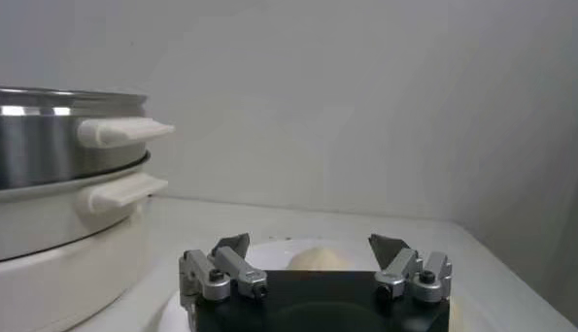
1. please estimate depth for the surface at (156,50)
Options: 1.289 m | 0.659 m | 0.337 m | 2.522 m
0.659 m
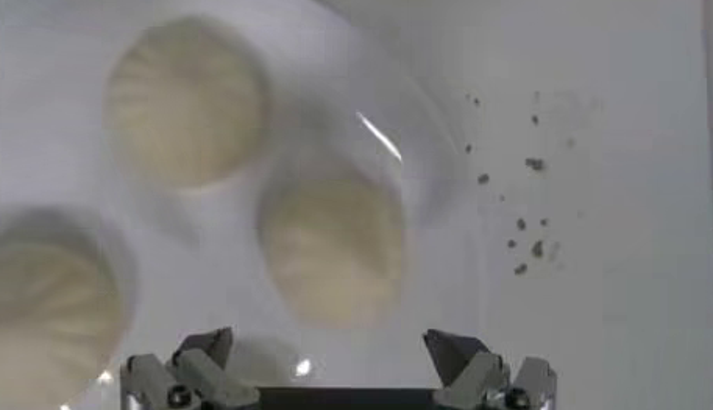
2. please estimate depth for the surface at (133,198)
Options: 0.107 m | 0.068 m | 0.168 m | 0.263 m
0.263 m
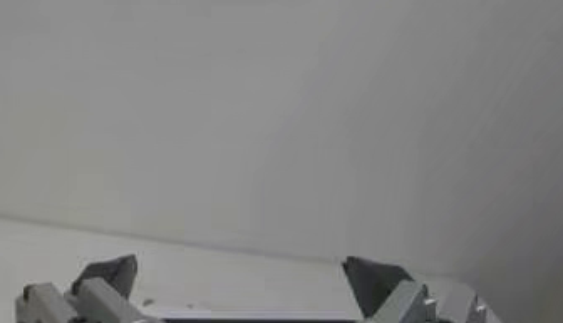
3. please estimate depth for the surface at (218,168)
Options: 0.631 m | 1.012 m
0.631 m
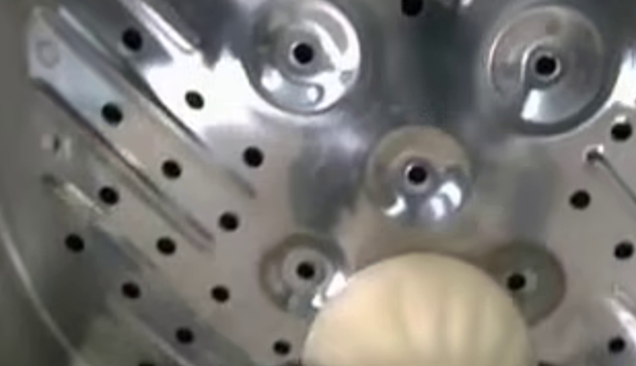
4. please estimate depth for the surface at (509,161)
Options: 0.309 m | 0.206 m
0.206 m
